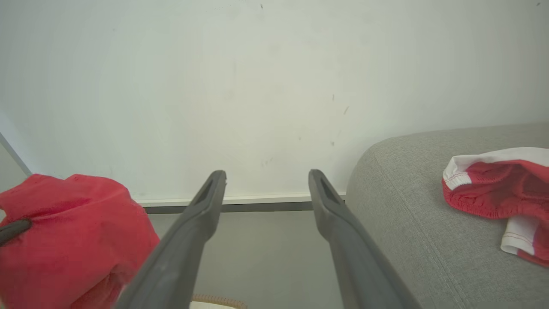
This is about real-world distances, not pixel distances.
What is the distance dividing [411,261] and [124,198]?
342mm

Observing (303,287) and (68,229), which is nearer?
(68,229)

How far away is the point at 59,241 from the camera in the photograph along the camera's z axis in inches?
6.37

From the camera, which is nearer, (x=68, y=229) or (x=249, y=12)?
(x=68, y=229)

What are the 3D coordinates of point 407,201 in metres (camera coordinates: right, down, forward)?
(0.182, 0.045, 0.285)

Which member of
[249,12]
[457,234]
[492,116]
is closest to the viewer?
[457,234]

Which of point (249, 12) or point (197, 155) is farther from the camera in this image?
point (197, 155)

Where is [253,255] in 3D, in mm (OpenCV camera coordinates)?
(-65, 255, 610)

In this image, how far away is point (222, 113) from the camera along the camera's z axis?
563 millimetres

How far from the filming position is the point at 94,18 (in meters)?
0.468

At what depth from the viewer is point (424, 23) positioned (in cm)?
41.3

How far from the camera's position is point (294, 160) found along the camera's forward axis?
617 mm

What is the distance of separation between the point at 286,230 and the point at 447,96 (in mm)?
556

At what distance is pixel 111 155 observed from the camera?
682mm

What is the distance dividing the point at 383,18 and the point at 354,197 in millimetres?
371

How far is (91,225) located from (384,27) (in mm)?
579

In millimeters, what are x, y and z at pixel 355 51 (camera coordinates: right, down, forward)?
(176, -259, 455)

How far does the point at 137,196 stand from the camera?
77.3 centimetres

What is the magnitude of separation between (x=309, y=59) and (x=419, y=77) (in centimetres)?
25.4

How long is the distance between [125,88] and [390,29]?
664 millimetres

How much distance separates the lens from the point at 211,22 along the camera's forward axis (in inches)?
17.82

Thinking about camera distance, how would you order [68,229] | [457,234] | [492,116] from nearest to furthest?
[68,229] → [457,234] → [492,116]

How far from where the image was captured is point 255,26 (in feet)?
1.473
